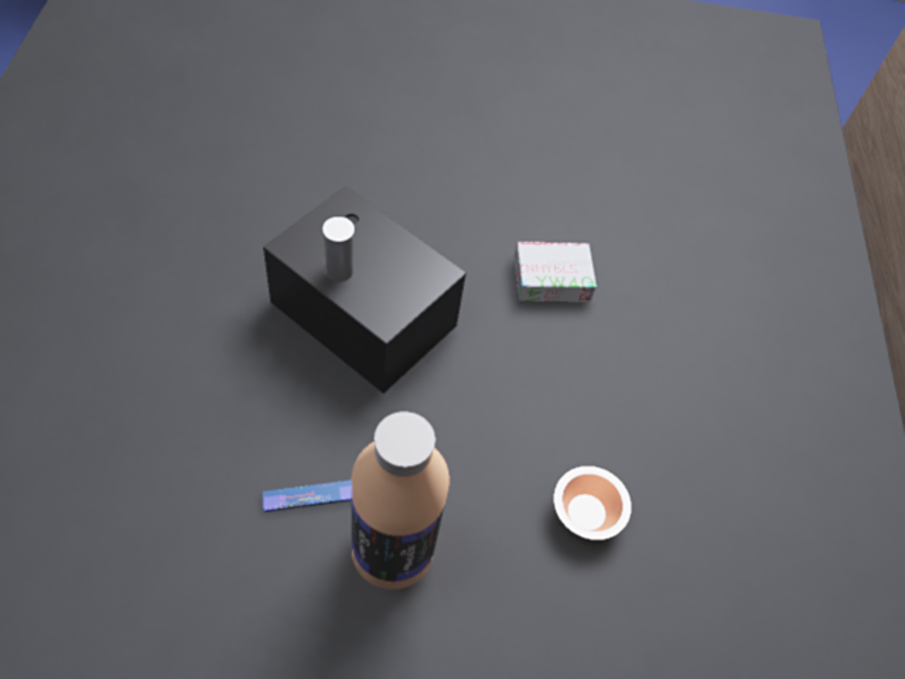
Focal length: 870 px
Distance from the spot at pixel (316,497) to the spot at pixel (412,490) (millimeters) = 147
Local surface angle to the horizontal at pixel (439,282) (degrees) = 0
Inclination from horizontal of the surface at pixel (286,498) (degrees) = 1
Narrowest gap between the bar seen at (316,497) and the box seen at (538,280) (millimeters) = 196
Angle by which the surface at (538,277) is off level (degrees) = 1
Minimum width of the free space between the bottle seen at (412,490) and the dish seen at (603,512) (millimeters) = 81
